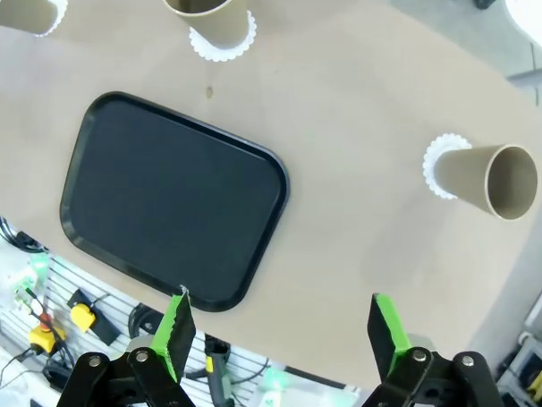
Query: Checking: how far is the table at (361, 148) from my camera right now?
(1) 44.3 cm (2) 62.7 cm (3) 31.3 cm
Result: 1
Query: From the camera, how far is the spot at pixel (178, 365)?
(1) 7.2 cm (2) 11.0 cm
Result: 2
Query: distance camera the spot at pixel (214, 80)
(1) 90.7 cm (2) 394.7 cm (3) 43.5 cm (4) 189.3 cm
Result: 3
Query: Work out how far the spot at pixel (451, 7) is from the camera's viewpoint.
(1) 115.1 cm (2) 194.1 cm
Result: 1
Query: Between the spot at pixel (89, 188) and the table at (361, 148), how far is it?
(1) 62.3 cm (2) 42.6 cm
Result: 2
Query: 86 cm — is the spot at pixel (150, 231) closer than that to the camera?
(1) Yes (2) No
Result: 1
